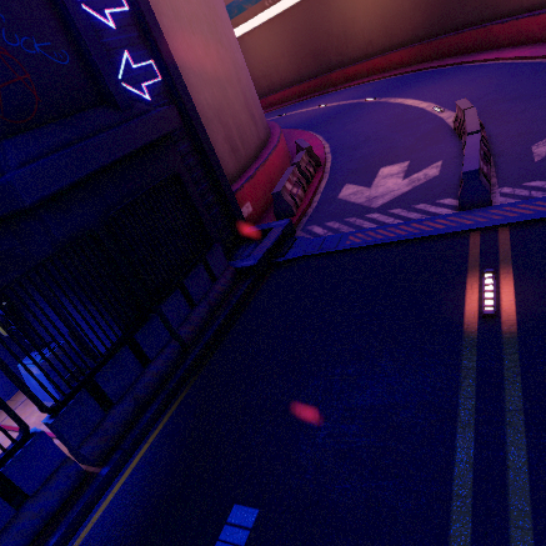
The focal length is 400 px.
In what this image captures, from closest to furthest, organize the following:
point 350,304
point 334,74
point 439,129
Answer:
point 350,304
point 439,129
point 334,74

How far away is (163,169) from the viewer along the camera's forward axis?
9167 millimetres

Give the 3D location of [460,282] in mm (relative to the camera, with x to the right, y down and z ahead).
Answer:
(3130, 193, 6686)

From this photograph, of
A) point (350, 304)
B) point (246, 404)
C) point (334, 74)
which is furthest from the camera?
point (334, 74)

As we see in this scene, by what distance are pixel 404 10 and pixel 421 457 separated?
34.8 meters

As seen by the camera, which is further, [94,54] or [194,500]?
[94,54]

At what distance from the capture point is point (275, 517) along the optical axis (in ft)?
13.9

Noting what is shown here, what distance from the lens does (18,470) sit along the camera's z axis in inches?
198

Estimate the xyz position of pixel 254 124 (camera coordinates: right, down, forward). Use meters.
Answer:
(-0.75, -5.85, 16.60)

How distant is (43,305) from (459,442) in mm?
8018

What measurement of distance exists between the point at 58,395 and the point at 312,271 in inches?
225

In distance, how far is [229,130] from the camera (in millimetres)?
13937

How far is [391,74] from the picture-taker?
31.9 metres

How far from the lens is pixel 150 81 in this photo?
9.74 m

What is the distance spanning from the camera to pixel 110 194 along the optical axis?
7867mm

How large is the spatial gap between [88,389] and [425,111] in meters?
17.6

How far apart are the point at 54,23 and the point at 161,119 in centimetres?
238

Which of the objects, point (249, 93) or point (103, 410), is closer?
point (103, 410)

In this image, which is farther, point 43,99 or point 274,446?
point 43,99

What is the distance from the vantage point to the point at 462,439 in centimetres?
425

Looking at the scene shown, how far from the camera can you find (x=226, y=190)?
37.4ft

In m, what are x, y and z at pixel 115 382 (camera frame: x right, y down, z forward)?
(-2.55, 1.80, 6.34)

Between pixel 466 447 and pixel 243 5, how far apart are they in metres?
48.0
